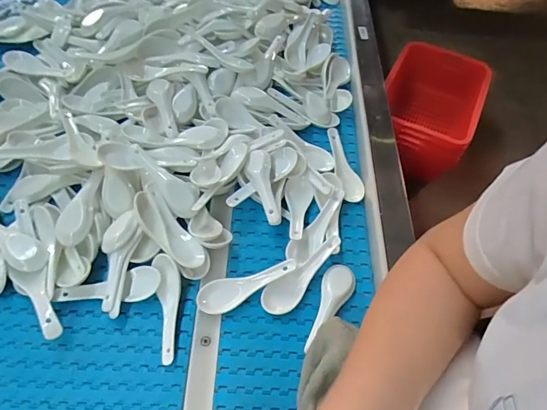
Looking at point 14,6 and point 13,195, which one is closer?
point 13,195

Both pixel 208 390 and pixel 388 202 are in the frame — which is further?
pixel 388 202

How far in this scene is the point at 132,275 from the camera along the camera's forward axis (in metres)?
0.483

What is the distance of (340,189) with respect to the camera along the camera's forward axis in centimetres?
56.0

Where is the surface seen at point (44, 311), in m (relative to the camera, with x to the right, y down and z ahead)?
(-0.252, 0.117, 0.443)

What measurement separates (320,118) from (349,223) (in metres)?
0.187

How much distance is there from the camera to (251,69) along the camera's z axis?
2.120ft

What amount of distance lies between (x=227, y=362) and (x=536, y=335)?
1.074 ft

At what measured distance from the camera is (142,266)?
19.14 inches

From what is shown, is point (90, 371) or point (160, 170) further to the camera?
point (160, 170)

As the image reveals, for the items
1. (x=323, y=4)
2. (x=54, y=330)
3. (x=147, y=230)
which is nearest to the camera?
(x=54, y=330)

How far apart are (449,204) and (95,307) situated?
5.321ft

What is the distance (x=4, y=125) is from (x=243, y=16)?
42.2 cm

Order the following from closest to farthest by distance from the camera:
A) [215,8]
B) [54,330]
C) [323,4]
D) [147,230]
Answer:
1. [54,330]
2. [147,230]
3. [215,8]
4. [323,4]

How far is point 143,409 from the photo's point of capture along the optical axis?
42.2 centimetres

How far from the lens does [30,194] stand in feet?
1.770

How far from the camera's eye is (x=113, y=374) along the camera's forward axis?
439mm

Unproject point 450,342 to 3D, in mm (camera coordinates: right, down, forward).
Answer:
(145, 113, 331)

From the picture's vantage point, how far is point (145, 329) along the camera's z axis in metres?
0.468

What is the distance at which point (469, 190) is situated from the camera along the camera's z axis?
1.704m

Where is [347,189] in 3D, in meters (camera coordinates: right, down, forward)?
(0.107, -0.023, 0.582)

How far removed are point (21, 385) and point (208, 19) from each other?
58.4cm

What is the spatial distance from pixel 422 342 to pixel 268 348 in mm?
195
